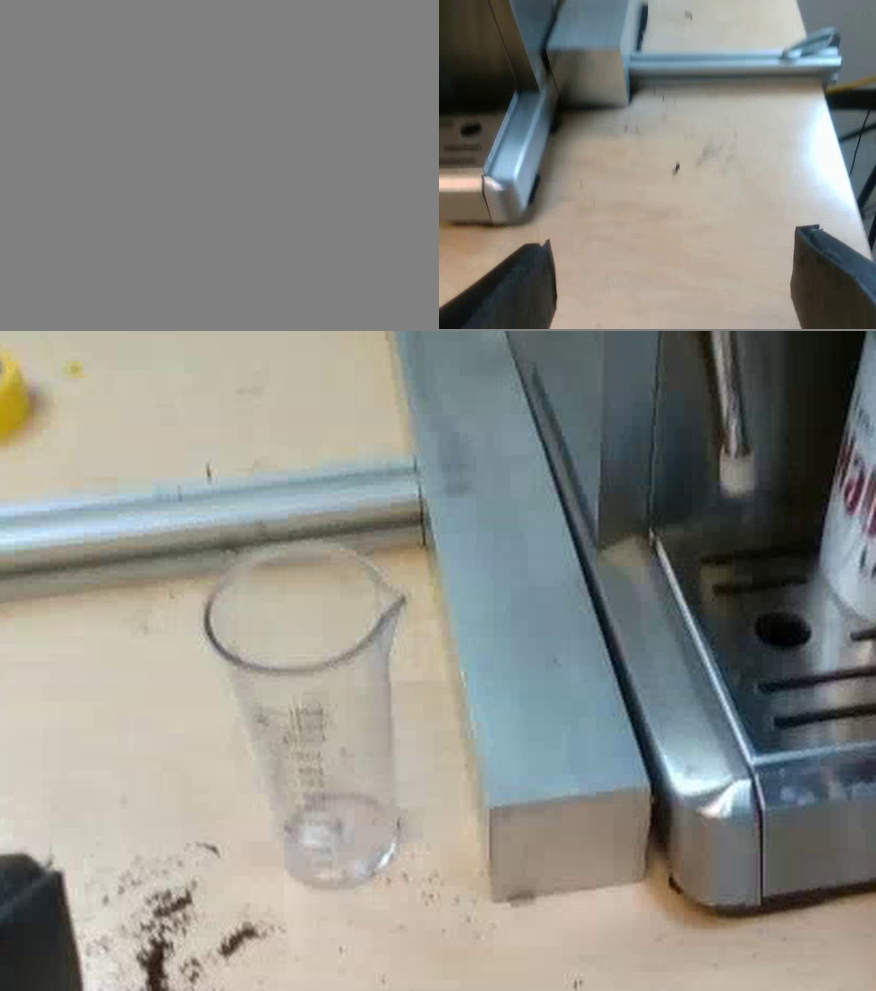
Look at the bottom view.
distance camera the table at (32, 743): 50.0 cm.
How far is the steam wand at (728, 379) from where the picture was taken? 42.0 cm.
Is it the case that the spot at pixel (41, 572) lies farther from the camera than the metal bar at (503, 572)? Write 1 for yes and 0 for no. 1
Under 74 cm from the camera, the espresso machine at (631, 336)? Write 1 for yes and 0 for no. 1
